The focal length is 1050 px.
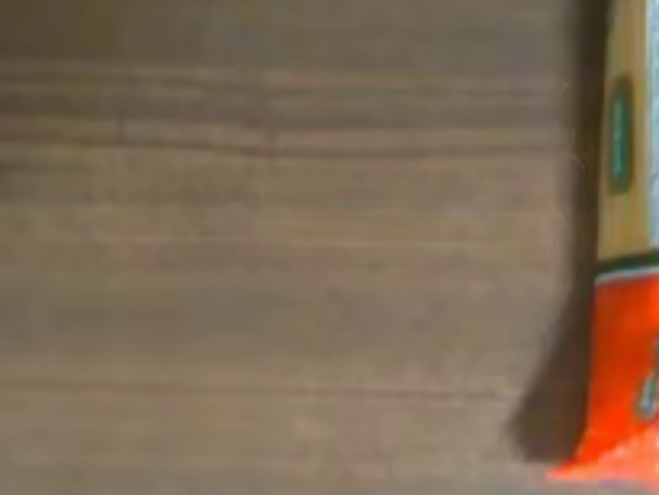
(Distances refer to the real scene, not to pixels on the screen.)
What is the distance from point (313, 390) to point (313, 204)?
0.056m

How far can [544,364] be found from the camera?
12.18 inches

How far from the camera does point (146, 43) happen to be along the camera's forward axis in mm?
330

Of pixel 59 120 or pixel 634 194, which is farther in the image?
pixel 59 120

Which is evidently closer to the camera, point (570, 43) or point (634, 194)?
point (634, 194)

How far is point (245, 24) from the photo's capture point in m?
0.330

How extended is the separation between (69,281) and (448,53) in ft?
0.450

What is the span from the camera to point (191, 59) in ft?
1.079

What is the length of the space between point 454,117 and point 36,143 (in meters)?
0.131

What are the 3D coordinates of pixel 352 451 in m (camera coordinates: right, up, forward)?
(0.006, -0.059, 0.307)

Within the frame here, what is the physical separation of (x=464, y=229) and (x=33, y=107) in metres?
0.141

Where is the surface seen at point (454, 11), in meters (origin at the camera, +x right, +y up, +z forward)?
(0.039, 0.074, 0.329)

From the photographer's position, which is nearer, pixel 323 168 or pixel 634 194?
pixel 634 194

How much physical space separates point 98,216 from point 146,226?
16 mm

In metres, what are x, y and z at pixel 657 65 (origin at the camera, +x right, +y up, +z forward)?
(0.090, 0.050, 0.290)

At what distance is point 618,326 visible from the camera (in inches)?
11.43

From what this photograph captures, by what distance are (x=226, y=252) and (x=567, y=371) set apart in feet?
0.351

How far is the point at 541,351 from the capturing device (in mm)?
310

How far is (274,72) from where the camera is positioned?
12.88 inches

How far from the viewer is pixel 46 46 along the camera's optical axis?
33.1 centimetres

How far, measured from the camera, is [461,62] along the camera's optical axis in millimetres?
326
